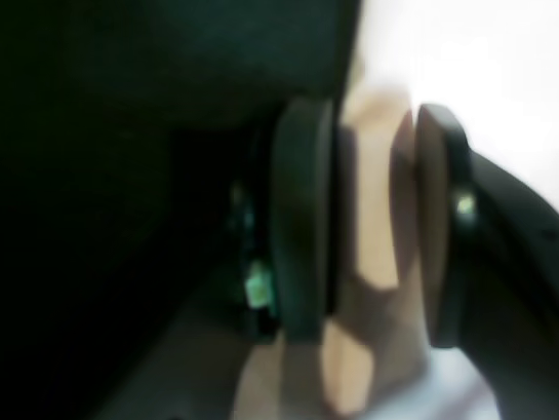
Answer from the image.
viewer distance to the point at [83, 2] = 12cm
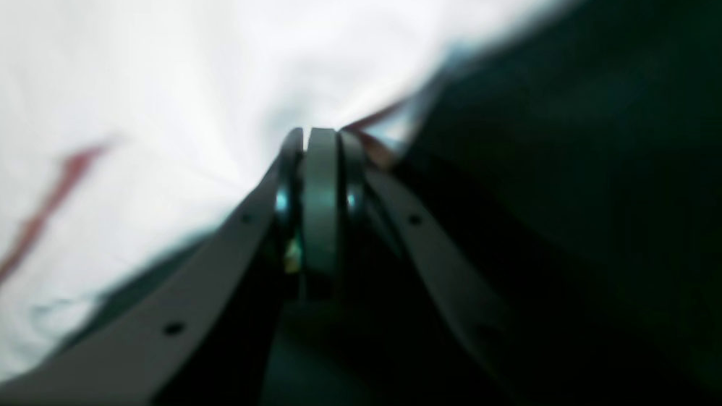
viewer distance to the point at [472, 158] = 11cm
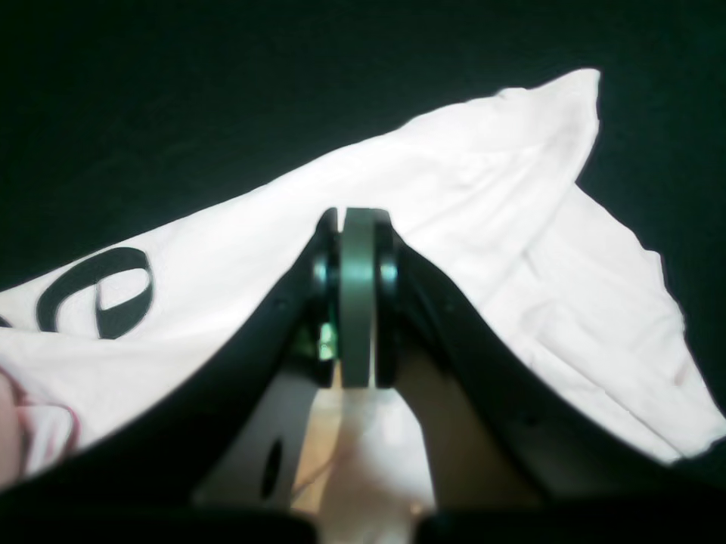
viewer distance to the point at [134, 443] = 5cm
